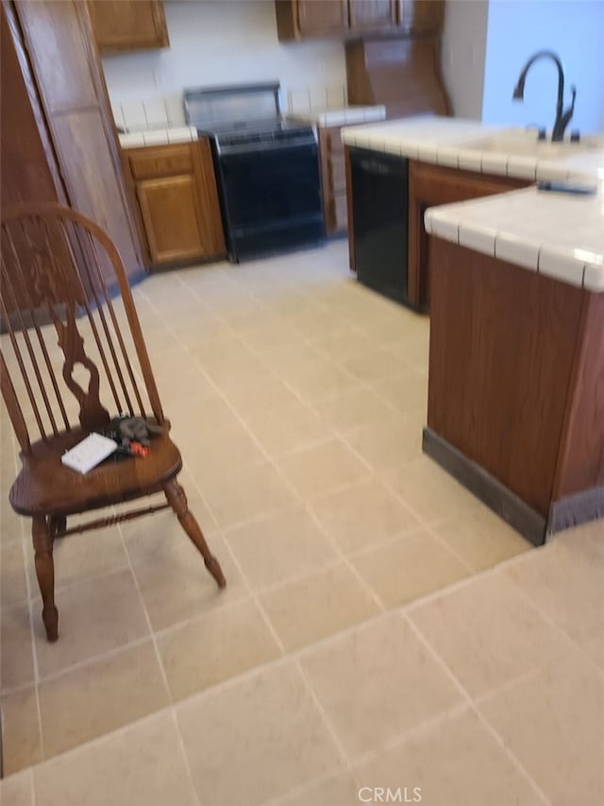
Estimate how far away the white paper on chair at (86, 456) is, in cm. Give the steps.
Endpoints: (69, 468), (110, 438)
Physical size ≈ 13.0 cm
Size in the image = √((110 - 69)² + (468 - 438)²) = 51 px
Focal length ≈ 610 px
Depth = focal length × physical size / size in the image = 610 × 13.0 / 51 = 155.5 cm
